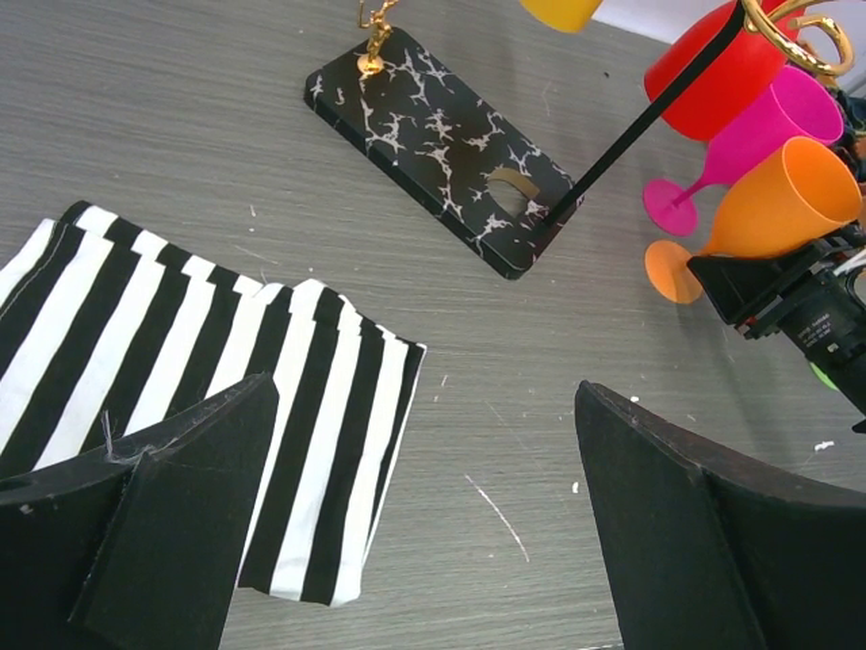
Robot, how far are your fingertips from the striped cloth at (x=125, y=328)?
28.7 centimetres

